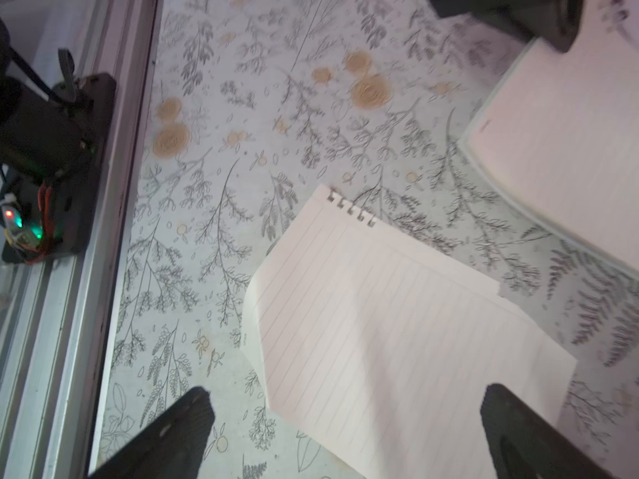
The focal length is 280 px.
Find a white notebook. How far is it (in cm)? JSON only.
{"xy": [381, 335], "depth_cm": 19.7}
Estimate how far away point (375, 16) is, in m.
0.306
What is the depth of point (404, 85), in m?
0.269
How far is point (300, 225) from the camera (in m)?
0.232
